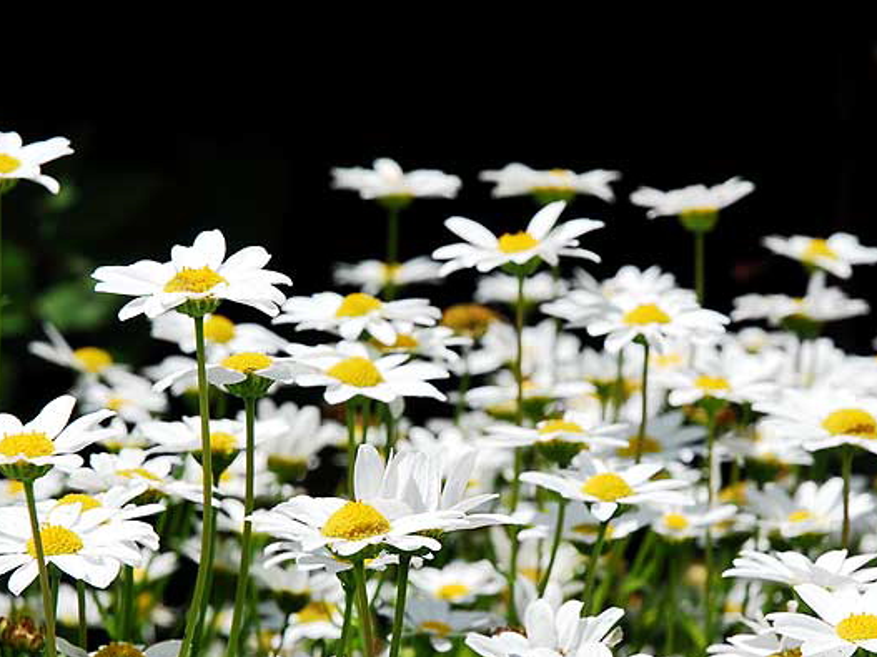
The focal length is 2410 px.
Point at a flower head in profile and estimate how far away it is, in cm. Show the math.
Pixel: (195, 280)
Endpoints: (95, 285), (287, 276)
Size in pixels = √((287 − 95)² + (285 − 276)²) = 192 px
True size ≈ 4.3 cm
Distance = focal length × true size ÷ size in pixels = 2410 × 4.3 ÷ 192 = 54.0 cm
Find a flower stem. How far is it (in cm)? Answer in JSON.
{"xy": [207, 509], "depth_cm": 52.8}
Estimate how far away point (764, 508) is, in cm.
68.8
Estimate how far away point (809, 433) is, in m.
0.64
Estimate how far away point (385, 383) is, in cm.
60.5
